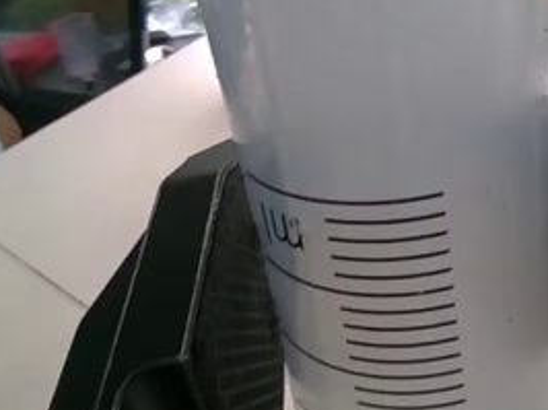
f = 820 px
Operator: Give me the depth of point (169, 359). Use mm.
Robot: Depth: 66 millimetres.
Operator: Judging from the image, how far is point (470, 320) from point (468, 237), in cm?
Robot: Best guess: 1 centimetre.
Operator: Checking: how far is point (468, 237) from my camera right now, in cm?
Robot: I'd say 8 centimetres.
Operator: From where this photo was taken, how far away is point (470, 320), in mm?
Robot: The depth is 86 millimetres.
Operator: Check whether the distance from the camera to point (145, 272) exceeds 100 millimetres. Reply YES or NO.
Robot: NO
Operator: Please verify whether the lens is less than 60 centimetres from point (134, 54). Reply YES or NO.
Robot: NO
